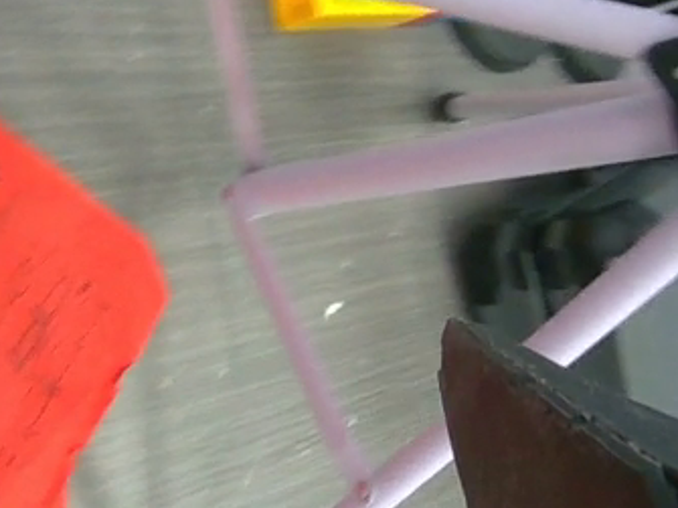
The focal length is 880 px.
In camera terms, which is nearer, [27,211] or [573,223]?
[27,211]

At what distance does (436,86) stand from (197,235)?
0.715 ft

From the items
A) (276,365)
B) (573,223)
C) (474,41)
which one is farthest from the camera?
(474,41)

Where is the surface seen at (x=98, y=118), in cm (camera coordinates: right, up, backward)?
(-11.2, 6.3, -39.2)

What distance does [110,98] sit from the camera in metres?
0.398

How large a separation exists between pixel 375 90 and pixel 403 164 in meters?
0.213

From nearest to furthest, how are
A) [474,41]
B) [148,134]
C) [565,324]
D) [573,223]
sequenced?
[565,324] < [148,134] < [573,223] < [474,41]

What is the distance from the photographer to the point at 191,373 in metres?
0.421

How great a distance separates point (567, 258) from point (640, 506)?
43.3 centimetres

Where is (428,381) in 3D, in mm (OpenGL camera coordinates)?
(51, -76, -546)

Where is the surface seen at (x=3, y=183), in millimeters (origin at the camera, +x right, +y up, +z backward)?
(-143, 30, -354)

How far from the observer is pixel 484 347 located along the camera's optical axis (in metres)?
0.130

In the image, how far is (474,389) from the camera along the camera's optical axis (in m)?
0.134

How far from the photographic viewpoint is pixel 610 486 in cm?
9.4

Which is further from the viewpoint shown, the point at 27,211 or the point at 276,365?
the point at 276,365

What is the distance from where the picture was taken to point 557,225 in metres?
0.514

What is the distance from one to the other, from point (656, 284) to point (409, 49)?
326mm

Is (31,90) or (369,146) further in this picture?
(369,146)

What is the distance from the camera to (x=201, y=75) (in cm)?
43.7

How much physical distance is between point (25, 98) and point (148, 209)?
0.079m

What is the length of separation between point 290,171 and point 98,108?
0.327 ft

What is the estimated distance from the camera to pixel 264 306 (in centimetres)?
45.6

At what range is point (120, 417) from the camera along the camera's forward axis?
0.391m
